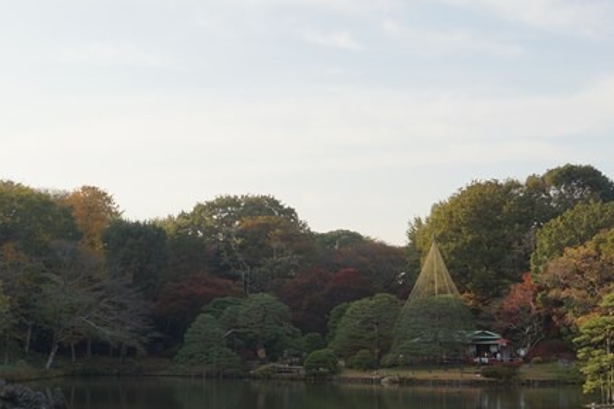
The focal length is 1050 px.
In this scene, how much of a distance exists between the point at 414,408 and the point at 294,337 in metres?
21.0

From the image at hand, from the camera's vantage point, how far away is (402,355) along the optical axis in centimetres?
4943

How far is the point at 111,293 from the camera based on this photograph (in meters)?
50.7

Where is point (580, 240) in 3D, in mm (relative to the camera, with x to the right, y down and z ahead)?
(12614, 1694, 48450)

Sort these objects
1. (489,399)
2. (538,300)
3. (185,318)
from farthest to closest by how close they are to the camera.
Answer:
1. (185,318)
2. (538,300)
3. (489,399)

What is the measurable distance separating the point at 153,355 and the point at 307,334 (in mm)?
8263

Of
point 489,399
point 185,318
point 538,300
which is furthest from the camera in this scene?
point 185,318

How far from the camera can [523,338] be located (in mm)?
52834

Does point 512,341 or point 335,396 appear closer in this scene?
point 335,396

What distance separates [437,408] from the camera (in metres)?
33.3

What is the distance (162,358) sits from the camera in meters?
55.2

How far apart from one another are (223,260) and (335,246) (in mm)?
12019

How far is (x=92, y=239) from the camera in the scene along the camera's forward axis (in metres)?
61.1

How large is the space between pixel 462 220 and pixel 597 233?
10.5 m

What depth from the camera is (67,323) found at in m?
48.7

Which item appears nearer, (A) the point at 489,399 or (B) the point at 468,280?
(A) the point at 489,399

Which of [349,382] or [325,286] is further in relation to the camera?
[325,286]

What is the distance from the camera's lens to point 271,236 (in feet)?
209

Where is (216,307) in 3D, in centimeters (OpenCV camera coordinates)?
(-470, 534, 5424)

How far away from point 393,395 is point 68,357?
2079 centimetres

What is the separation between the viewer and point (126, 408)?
32526mm

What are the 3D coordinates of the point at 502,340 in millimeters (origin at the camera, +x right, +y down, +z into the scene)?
(9768, 6773, 52091)

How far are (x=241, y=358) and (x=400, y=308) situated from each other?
27.8ft
